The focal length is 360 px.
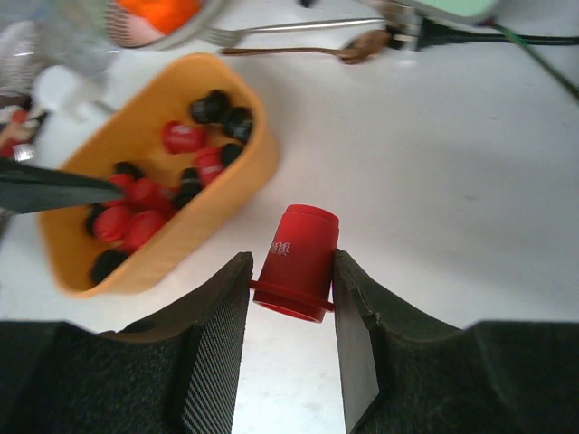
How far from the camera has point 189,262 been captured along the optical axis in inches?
13.68

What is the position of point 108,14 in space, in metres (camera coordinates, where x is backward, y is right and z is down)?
(-0.502, -0.263, -0.292)

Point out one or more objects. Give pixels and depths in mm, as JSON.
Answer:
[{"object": "storage basket", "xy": [231, 194], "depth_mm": 310}, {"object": "red coffee capsule", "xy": [297, 262], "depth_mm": 140}, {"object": "coffee capsules", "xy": [150, 194], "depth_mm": 338}]

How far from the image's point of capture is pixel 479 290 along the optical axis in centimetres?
25.0

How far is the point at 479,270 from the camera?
25.4 cm

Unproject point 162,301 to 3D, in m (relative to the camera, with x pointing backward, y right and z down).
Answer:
(-0.344, -0.126, 0.080)

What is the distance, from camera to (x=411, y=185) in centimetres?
29.3

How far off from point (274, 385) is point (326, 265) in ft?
0.584

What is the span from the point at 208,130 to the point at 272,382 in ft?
0.861

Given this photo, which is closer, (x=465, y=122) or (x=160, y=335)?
(x=160, y=335)

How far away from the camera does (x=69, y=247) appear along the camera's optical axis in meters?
0.354

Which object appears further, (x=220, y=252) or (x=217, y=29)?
(x=217, y=29)

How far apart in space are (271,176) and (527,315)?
0.755 feet

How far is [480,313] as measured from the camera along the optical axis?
246 mm

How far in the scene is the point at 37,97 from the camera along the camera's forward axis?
19.09 inches

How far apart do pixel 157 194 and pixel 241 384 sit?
0.622 ft

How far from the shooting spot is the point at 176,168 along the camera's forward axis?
39.0 centimetres

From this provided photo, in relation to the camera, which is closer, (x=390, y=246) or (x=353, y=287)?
(x=353, y=287)
